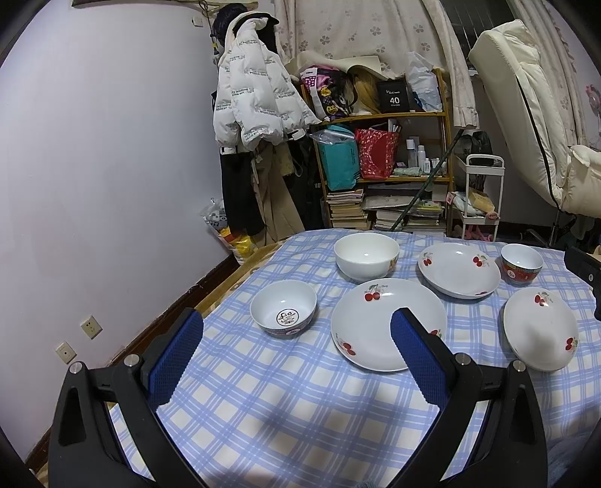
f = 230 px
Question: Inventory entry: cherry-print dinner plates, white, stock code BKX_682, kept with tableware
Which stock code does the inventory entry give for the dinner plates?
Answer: BKX_682

Question: What's the range from the camera to the white cherry-printed plate seen at column 376, row 319?
Answer: Approximately 14.2 inches.

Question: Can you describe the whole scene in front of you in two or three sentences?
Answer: White bowls and plates, some printed with red fruit, are laid out on a blue-and-white checked cloth. Behind them are a cluttered shelf, hanging clothes including a white puffy jacket, and a cream padded chair. Black gripper fingers with blue pads reach in from the bottom of the view.

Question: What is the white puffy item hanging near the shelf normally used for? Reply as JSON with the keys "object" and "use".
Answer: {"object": "puffy jacket", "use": "keeping a person warm in cold weather"}

Question: Check whether the spot at pixel column 331, row 218 lies at a greater depth than the spot at pixel column 366, row 373.
Answer: yes

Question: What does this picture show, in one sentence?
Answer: It shows several bowls and plates on a checked cloth in a cluttered room, with black gripper fingers in the foreground.

Question: Depth-wise, the spot at pixel column 476, row 309 or the blue-and-white checked tablecloth seen at column 286, row 405: which comes first?
Answer: It looks like the blue-and-white checked tablecloth seen at column 286, row 405 is nearer.

